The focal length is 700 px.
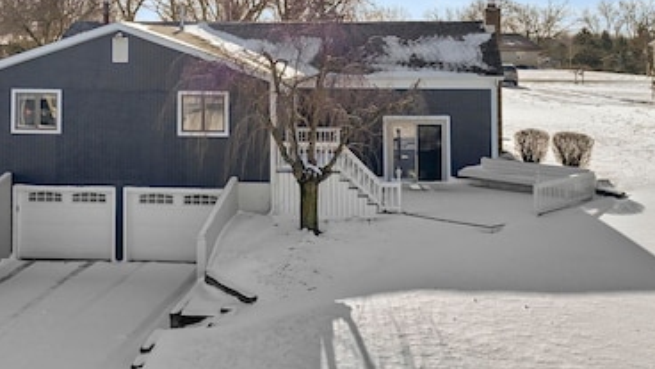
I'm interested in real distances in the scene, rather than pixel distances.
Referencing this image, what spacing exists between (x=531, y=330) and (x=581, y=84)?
147 ft

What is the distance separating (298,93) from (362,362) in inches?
322

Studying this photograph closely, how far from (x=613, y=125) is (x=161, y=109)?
859 inches

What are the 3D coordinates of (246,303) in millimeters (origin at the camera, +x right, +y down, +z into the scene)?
(-1423, 2082, 12234)

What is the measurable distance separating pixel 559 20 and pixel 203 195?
67.8 m

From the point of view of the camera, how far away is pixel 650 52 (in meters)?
62.3

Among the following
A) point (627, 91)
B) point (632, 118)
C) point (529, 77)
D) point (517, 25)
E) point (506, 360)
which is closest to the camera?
point (506, 360)

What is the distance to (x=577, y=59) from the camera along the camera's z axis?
65337mm

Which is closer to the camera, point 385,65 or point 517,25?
point 385,65

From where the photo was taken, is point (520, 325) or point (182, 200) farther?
point (182, 200)

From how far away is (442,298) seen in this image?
429 inches

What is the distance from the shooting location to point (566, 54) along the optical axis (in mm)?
69507

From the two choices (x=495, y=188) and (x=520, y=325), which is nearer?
(x=520, y=325)

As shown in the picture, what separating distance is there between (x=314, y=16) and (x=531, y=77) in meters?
39.4

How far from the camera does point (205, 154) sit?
16995 millimetres

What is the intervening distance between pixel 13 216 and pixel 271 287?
8.30 m

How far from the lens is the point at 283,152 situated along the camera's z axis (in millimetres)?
15159

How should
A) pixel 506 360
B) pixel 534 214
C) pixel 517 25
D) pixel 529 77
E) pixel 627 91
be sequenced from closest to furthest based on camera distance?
pixel 506 360 → pixel 534 214 → pixel 627 91 → pixel 529 77 → pixel 517 25

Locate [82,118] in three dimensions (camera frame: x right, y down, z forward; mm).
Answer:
(-6081, -1638, 17109)

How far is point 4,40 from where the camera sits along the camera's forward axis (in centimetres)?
4929

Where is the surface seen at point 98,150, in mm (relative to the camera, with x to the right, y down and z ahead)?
(-5700, -845, 17190)

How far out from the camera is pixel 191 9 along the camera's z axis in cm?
4378

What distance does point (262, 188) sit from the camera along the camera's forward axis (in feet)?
55.4
